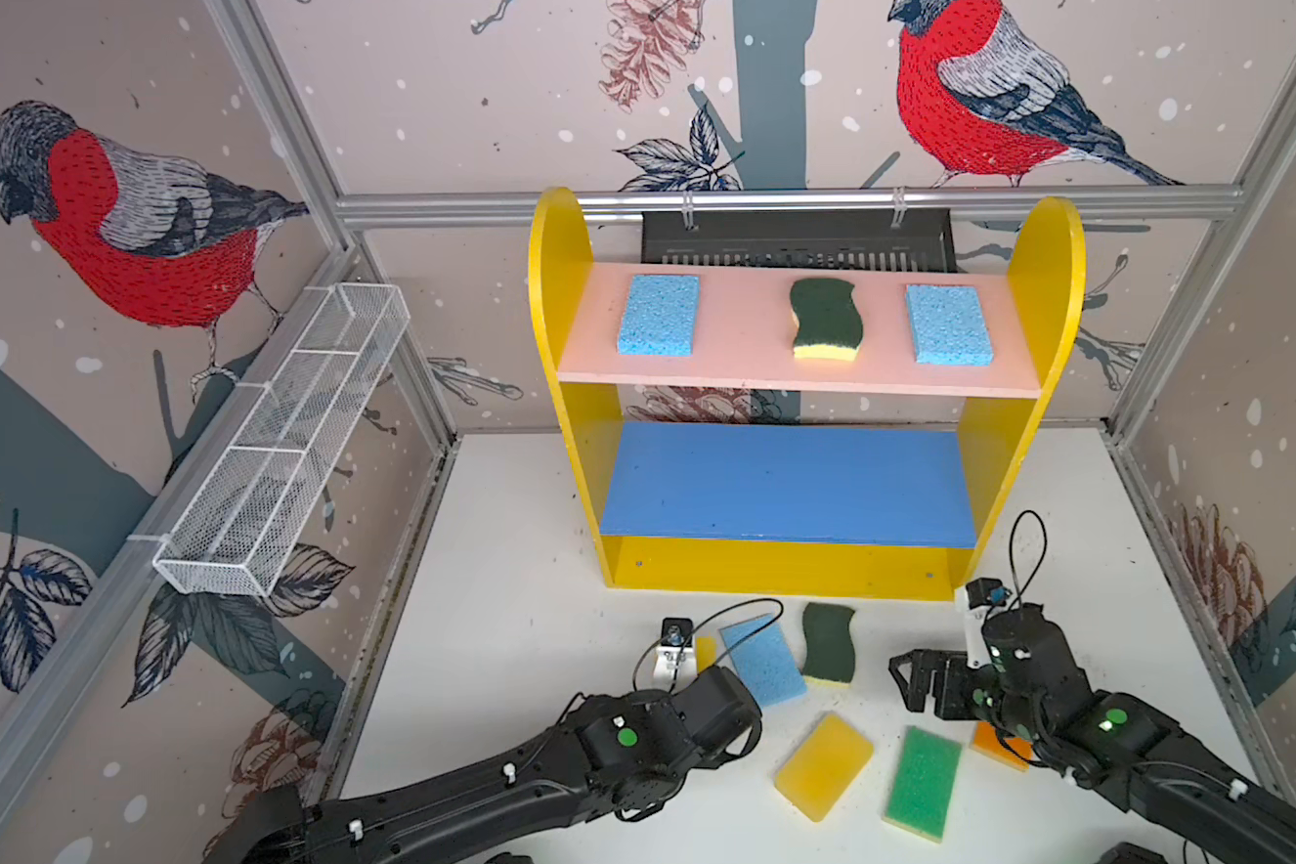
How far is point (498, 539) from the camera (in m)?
1.091
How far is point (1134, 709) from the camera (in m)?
0.586
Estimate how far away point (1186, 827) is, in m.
0.527
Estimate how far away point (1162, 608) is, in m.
1.020
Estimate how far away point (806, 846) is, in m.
0.817
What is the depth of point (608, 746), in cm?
55.0
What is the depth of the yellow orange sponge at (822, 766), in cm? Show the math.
Actual span: about 8.5 cm
Edges: (792, 746), (851, 787)
Span in the image = sqrt((851 - 792)^2 + (787 - 746)^2) = 72 px
Focal length: about 710 px
Depth = focal length * actual span / span in the image = 710 * 8.5 / 72 = 83.8 cm
